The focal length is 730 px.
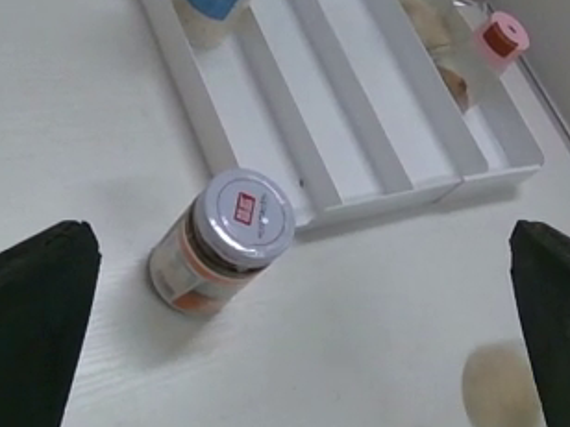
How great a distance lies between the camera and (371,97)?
2.236 ft

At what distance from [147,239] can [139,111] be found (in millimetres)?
106

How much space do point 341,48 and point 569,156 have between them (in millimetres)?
330

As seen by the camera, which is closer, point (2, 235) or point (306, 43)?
point (2, 235)

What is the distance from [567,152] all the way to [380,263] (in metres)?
0.35

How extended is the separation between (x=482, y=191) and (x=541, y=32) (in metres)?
0.34

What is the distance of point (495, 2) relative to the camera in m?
0.95

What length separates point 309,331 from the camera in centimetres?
53.1

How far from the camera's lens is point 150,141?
0.54 m

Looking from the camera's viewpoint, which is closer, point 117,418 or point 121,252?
point 117,418

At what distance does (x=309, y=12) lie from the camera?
67.7cm

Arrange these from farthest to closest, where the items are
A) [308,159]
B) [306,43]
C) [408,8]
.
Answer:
[408,8], [306,43], [308,159]

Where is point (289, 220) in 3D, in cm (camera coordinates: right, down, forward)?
(0.3, 0.4, 44.6)

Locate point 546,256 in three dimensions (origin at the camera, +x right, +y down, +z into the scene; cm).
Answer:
(4.6, 0.7, 12.5)

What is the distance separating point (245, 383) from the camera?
1.602ft

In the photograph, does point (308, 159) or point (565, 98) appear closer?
point (308, 159)

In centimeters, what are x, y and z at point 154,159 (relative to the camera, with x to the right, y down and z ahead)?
(-9.5, -4.0, 53.6)

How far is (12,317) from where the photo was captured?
11.1 cm

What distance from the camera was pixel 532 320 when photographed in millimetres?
134

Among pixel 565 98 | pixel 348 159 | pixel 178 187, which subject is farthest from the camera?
pixel 565 98

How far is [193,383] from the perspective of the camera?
18.56 inches

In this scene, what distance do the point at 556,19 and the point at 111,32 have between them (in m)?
0.59

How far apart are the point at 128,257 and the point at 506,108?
1.423 ft
